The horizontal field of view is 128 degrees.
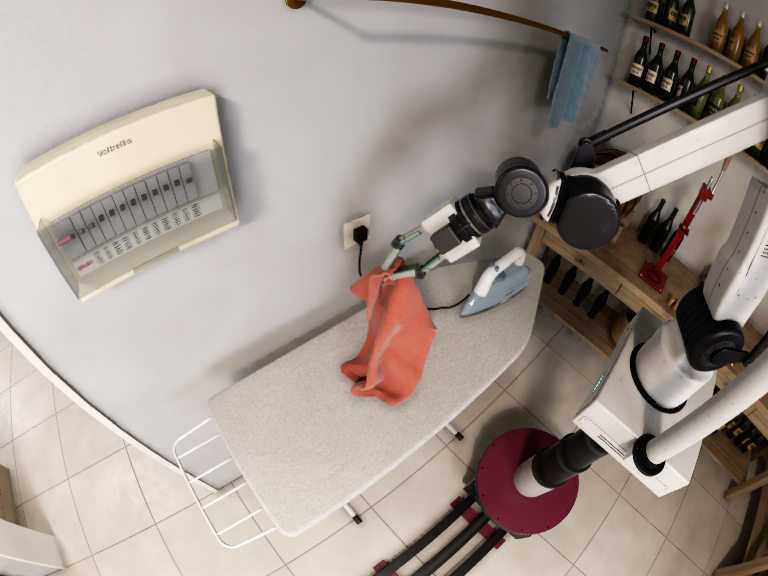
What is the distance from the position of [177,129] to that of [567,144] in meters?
1.77

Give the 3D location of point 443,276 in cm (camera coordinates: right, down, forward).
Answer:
(18.2, -3.5, 104.5)

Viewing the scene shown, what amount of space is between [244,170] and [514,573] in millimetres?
1760

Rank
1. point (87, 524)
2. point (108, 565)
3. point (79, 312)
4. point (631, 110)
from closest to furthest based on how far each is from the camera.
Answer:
1. point (79, 312)
2. point (108, 565)
3. point (87, 524)
4. point (631, 110)

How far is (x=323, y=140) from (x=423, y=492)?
4.716 feet

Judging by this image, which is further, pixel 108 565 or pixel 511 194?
pixel 108 565

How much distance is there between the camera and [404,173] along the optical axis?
34.80 inches

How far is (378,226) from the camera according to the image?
95.1 centimetres

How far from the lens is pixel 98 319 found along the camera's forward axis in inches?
20.41

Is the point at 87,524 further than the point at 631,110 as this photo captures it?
No

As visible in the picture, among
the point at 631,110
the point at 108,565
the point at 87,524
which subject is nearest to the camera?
the point at 108,565

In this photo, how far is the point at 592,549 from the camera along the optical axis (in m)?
1.10

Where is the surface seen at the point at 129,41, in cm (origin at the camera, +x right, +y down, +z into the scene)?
(-36.0, -34.8, 30.3)

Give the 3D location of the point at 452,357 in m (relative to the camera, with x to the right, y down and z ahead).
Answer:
(0.172, 0.175, 0.845)

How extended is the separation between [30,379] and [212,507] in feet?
5.60

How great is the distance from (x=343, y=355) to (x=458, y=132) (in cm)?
70.0

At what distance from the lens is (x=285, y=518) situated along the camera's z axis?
553 millimetres

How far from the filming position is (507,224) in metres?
1.58

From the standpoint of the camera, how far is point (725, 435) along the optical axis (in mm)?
1294

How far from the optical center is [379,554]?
1.15 meters

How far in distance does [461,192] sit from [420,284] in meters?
0.37

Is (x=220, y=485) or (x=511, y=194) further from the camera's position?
(x=220, y=485)

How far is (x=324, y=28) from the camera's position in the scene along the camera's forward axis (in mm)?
490
